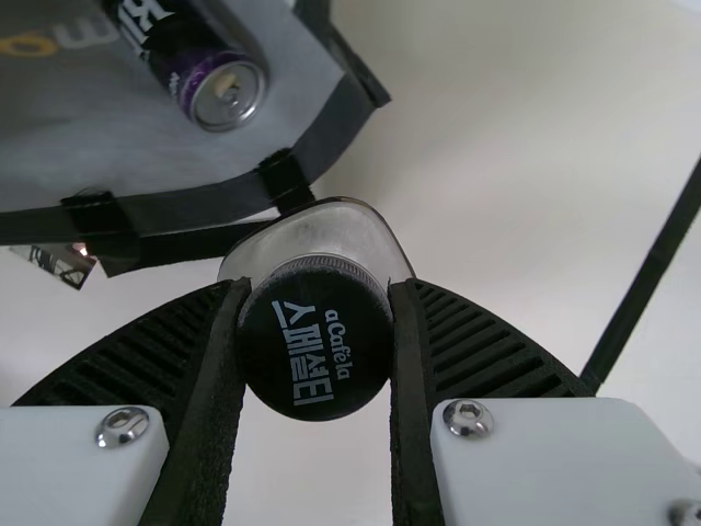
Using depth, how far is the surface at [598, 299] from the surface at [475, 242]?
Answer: 10.6 centimetres
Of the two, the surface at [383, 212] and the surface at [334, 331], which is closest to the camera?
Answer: the surface at [334, 331]
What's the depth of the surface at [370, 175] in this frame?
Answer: 34.5 centimetres
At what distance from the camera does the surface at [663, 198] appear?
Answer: 33.7 centimetres
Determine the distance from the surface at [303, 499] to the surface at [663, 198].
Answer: 37.1 centimetres
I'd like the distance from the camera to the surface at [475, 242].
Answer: 34.1 centimetres
